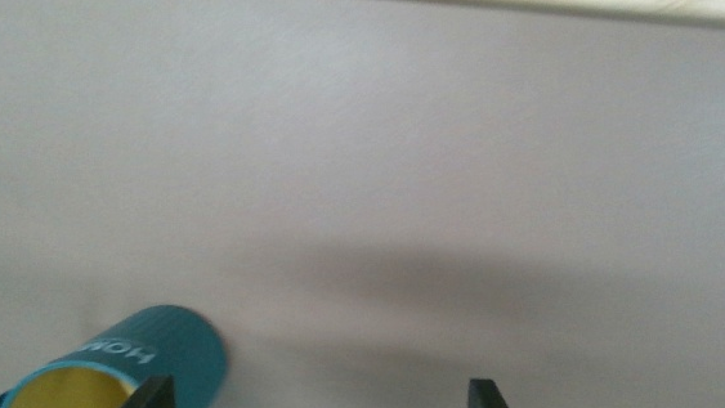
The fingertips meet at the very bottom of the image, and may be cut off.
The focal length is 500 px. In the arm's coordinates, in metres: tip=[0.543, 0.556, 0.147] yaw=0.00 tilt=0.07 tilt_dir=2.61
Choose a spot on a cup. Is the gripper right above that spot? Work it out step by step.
Cup: at (159, 354)
Spot straight below the gripper: (355, 284)
Gap right in the picture ≈ -0.100 m
Gap up in the picture ≈ -0.023 m
Picture right, in the arm's axes = (cos(yaw), sin(yaw)) = (cos(0.00), sin(0.00)) = (1.000, 0.000)
Picture up, in the arm's axes = (-sin(yaw), cos(yaw)) = (0.000, 1.000)
Move = gap right × picture right + gap up × picture up = -0.100 × (1.000, 0.000) + (-0.023) × (0.000, 1.000) = (-0.100, -0.023) m
Target = tip + move = (0.543, 0.556) + (-0.100, -0.023) = (0.443, 0.533) m
Distance to move = √((-0.100)² + (-0.023)²) = 0.103 m
Lined up (within 0.02 m)? 0.103 ≥ 0.02, so no
